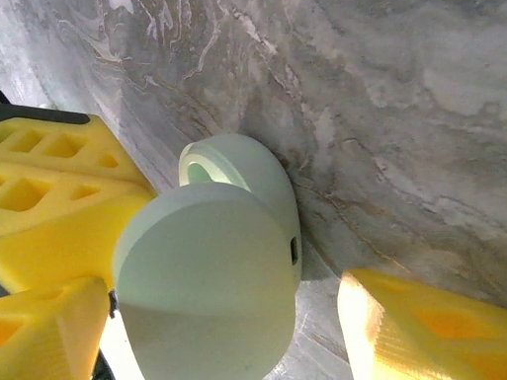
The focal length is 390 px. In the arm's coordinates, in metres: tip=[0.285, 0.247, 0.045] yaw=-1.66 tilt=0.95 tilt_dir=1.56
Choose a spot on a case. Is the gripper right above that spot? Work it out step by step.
Case: pixel (243, 173)
Where the gripper would land: (220, 289)
Error right in the image ≈ -0.010 m, ignoring height (the point only appears right of the landing spot because of the viewpoint)
Error up in the image ≈ 0.022 m
Image right, in the arm's axes = (cos(yaw), sin(yaw)) = (cos(-1.66), sin(-1.66)) = (-0.089, -0.996)
Image up, in the arm's axes = (-sin(yaw), cos(yaw)) = (0.996, -0.089)
Move = error right * image right + error up * image up = -0.010 * (-0.089, -0.996) + 0.022 * (0.996, -0.089) = (0.023, 0.008) m
New position = tip + move = (0.285, 0.247) + (0.023, 0.008) = (0.308, 0.255) m
Length of the move = sqrt(0.023^2 + 0.008^2) = 0.024 m
Lined up (within 0.02 m)? 0.024 >= 0.02, so no
